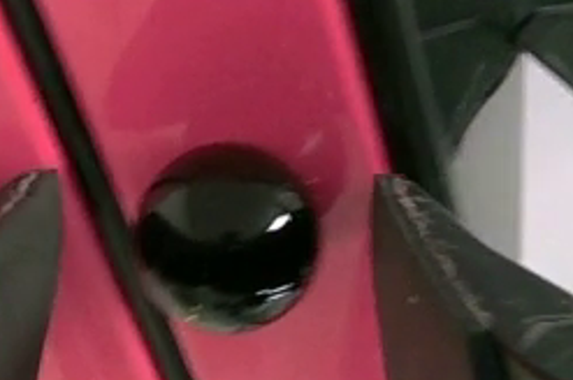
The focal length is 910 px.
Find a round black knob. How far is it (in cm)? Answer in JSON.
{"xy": [228, 225], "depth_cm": 14.3}
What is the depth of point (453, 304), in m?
0.090
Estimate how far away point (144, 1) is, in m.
0.146
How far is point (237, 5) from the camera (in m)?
0.142
